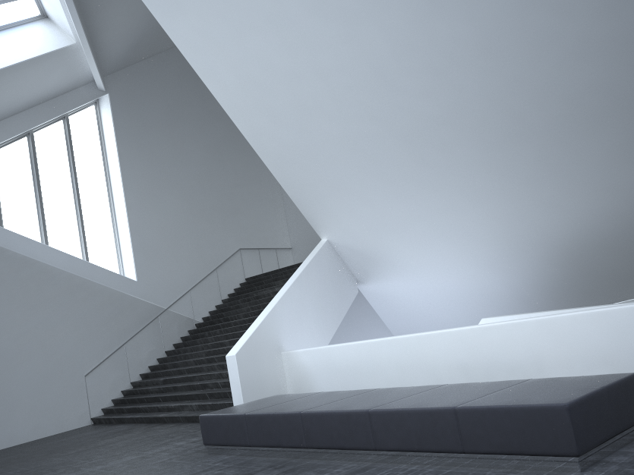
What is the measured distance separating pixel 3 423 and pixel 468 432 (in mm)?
12829

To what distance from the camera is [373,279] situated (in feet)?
62.2

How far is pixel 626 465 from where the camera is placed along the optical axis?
219 inches

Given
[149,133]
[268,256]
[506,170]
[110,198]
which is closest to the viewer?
[506,170]

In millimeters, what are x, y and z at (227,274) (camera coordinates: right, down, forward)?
(-3136, 1288, 23475)

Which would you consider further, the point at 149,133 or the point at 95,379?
the point at 149,133

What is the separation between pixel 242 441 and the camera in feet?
29.5

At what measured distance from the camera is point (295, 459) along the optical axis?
26.9 ft

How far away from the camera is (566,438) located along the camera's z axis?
5634 mm

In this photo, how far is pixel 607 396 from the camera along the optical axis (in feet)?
20.0

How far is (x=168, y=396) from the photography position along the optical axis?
1585cm

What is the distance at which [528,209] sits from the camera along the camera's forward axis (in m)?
12.6

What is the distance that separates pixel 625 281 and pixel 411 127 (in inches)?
205

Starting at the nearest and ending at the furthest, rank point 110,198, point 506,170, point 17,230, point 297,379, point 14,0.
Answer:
point 506,170, point 297,379, point 14,0, point 17,230, point 110,198

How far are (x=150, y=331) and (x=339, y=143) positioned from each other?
943cm

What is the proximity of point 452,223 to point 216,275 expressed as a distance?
1081 cm

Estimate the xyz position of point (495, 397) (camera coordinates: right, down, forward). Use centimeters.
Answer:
(175, 156, 662)

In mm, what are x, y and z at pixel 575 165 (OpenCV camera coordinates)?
(4183, -1159, 10994)

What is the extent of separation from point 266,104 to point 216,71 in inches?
47.2

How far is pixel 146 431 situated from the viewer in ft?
45.1

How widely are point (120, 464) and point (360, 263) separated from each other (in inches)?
383

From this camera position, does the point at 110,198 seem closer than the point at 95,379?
No
